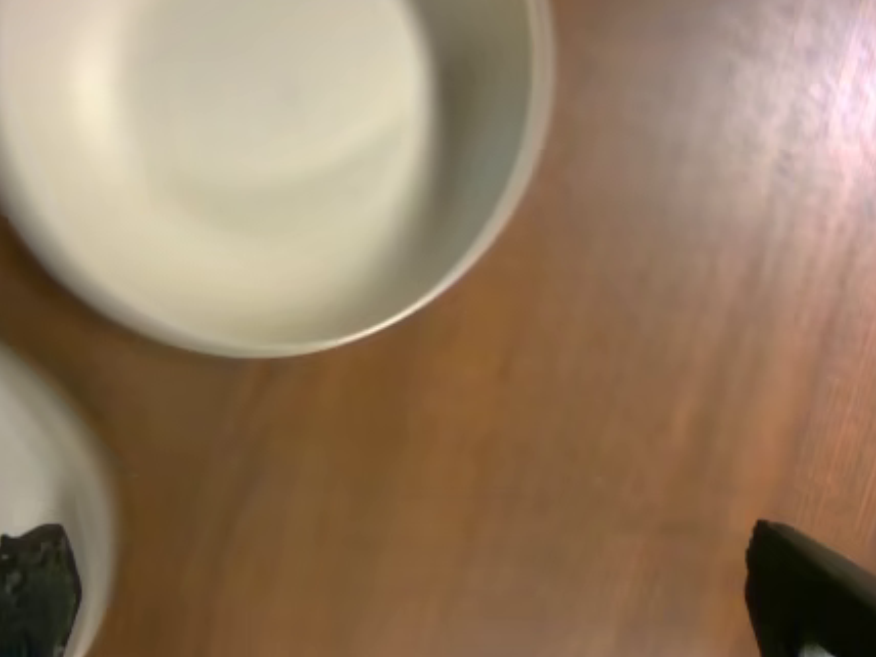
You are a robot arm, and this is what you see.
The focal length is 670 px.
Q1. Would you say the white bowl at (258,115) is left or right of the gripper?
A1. left

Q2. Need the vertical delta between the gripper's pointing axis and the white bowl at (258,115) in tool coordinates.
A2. up 1.3 in

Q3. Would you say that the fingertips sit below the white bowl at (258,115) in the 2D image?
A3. yes

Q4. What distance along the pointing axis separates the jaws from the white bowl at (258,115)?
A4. roughly 8.7 in

